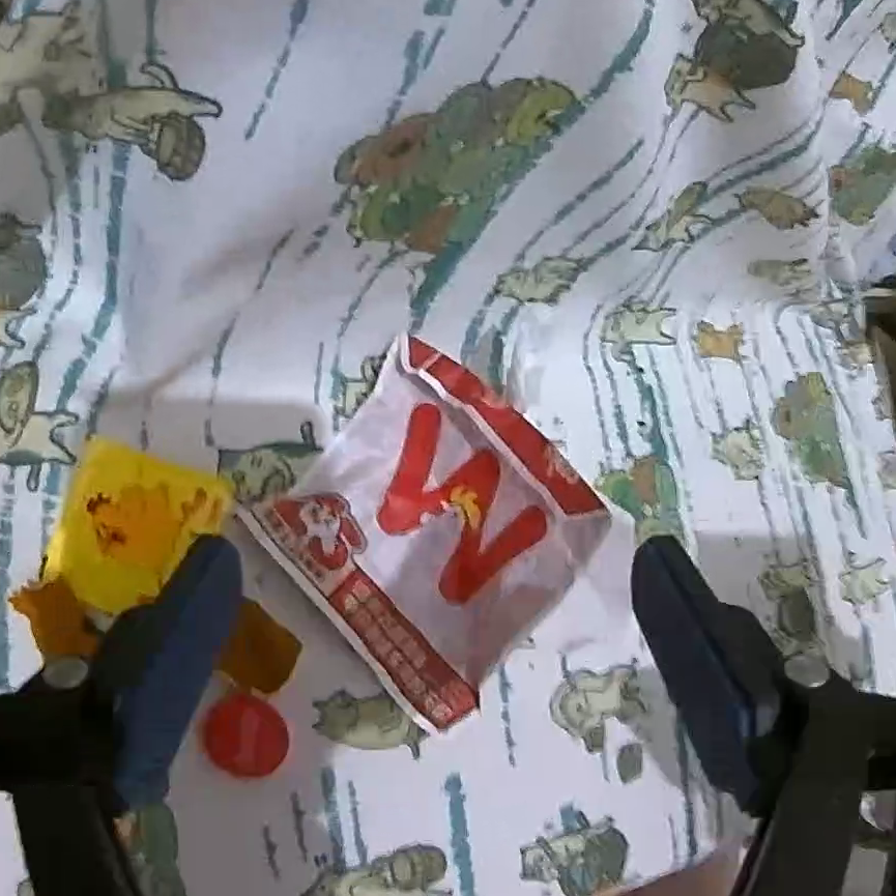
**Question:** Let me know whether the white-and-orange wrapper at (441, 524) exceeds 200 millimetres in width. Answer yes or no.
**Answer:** no

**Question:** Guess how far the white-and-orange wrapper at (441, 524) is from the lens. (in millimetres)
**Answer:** 227

